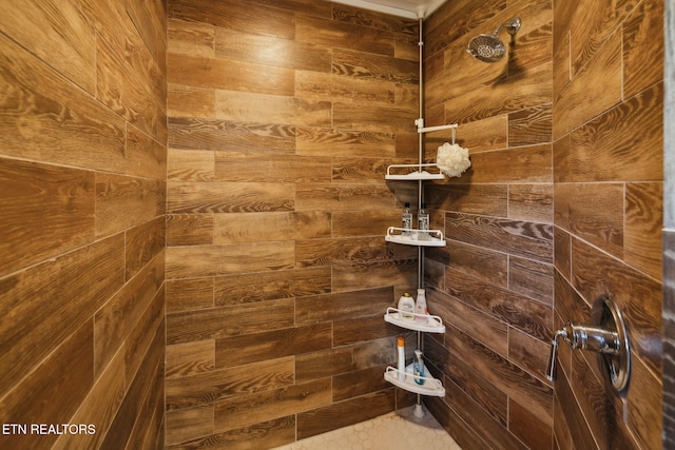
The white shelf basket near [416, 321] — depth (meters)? 1.844 meters.
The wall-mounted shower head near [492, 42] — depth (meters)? 1.384 meters.
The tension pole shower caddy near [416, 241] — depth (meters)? 1.749 meters.
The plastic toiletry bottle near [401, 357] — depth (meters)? 1.880 meters.
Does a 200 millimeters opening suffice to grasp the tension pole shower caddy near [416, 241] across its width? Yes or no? No.
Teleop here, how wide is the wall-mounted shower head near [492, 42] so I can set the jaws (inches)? 4.7 inches.
